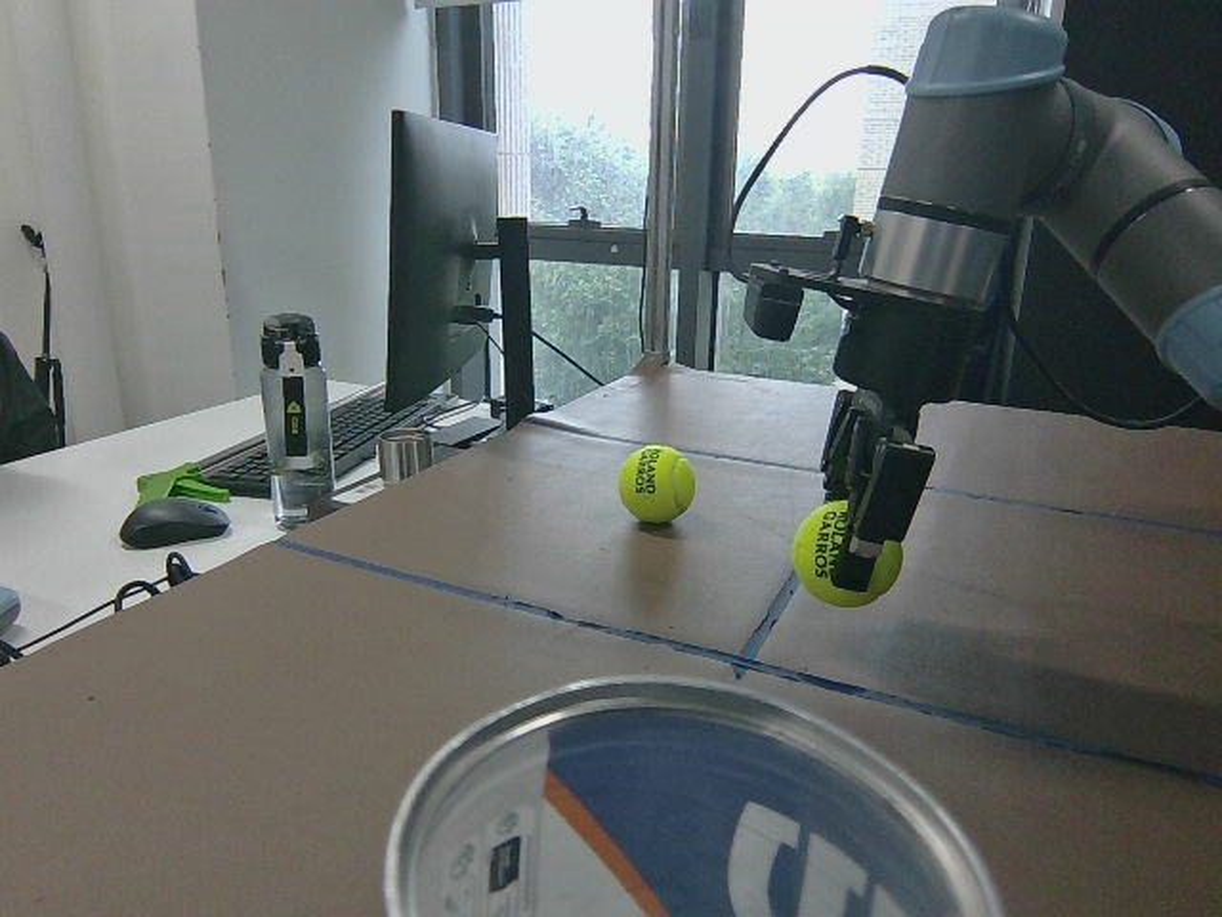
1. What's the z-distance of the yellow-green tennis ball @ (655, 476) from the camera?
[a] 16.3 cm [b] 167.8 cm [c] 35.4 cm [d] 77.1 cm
d
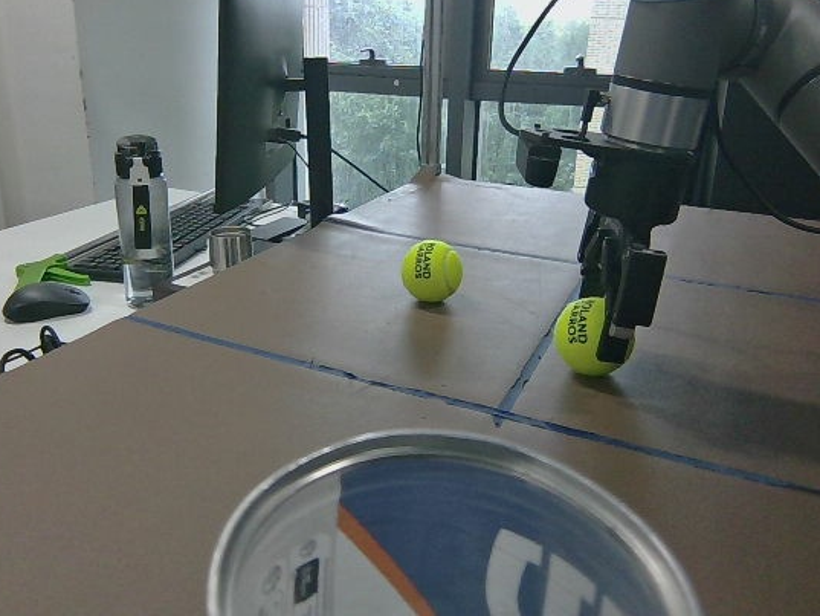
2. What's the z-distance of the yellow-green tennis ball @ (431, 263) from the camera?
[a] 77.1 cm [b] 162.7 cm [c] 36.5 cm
a
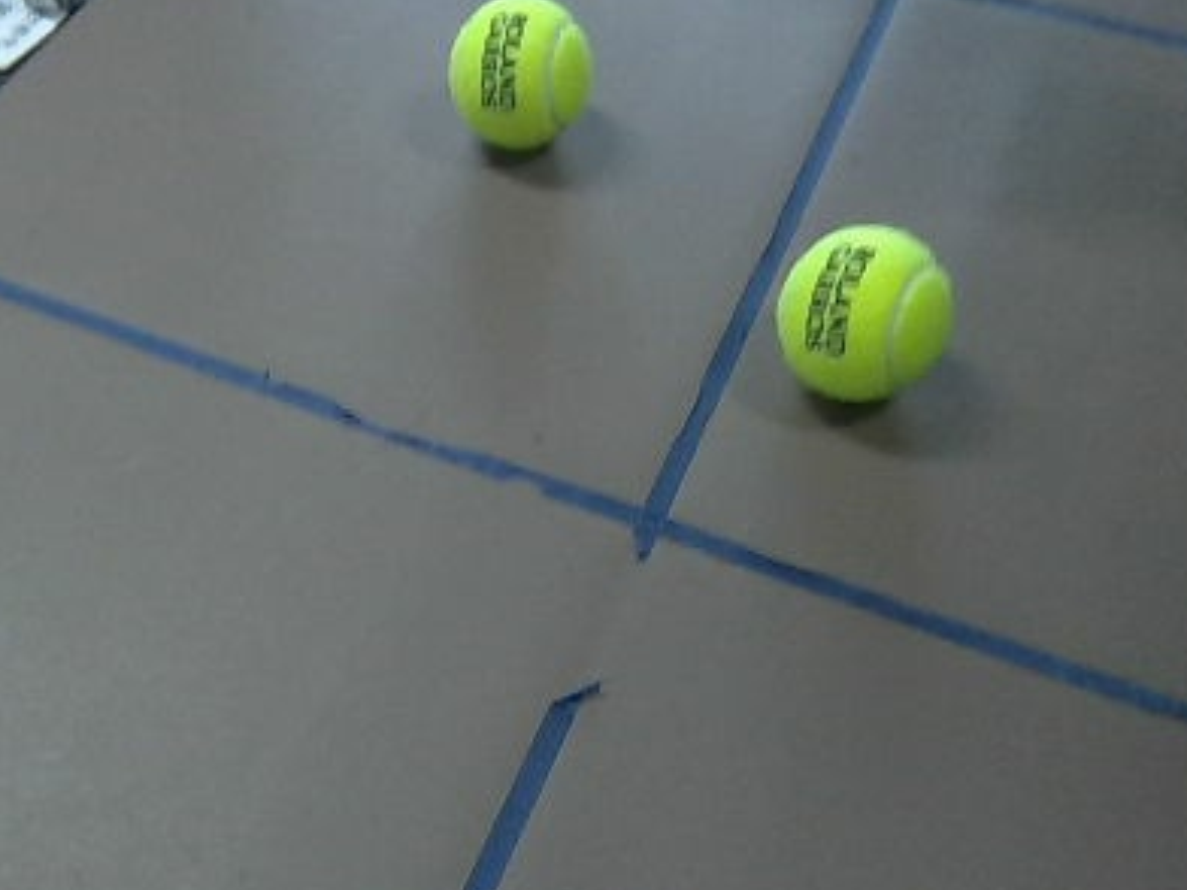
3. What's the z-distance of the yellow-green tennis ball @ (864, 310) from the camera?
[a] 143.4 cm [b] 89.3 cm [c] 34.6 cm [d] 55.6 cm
d
